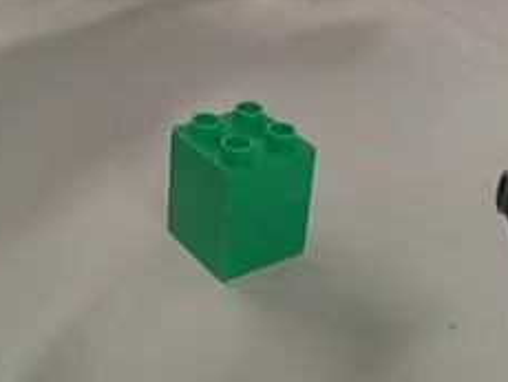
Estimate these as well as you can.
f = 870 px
Set the gripper width for the green cube: how wide is it? Answer in centimetres. Reply in plain English. The true width of the green cube is 4.4 cm.
